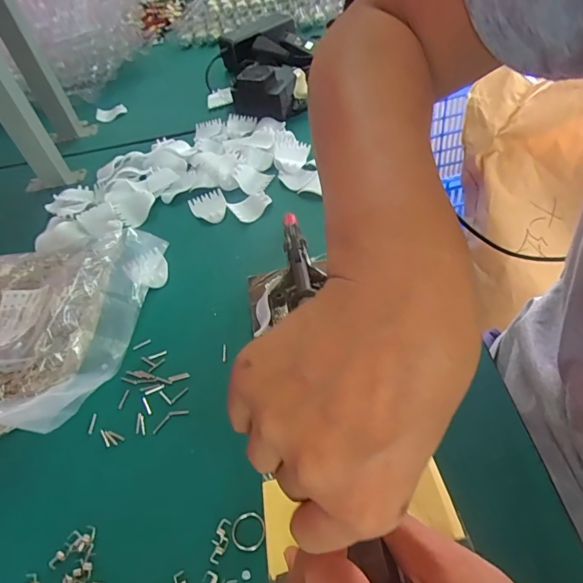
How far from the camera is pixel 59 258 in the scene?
44.9 cm

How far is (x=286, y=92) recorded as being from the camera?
0.575 meters

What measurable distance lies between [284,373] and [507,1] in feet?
0.741

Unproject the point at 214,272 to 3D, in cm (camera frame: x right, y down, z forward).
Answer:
(-7.6, -1.8, 42.4)

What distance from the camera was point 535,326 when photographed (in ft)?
1.266

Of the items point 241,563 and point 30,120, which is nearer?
point 241,563

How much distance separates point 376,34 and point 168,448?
0.304 m

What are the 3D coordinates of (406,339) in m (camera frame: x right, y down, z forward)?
(0.039, 0.016, 0.148)

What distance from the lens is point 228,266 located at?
42.6cm

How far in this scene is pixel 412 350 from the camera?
5.80 inches

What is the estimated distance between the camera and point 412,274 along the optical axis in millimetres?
156

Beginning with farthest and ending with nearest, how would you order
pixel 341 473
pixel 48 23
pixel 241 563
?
pixel 48 23, pixel 241 563, pixel 341 473

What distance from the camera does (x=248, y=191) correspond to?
49.4cm

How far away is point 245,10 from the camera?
3.033 feet

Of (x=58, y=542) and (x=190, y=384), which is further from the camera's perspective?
(x=190, y=384)

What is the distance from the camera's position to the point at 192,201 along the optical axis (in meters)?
0.492

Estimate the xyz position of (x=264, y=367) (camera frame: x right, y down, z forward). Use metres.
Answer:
(-0.010, 0.027, 0.156)

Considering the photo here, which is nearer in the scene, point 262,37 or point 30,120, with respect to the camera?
point 30,120

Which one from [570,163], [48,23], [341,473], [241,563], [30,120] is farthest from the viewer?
[570,163]

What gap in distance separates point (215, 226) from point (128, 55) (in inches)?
21.04

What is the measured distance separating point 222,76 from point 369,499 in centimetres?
77.3

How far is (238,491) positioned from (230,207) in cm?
29.8

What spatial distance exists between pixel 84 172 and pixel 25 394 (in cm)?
34.7
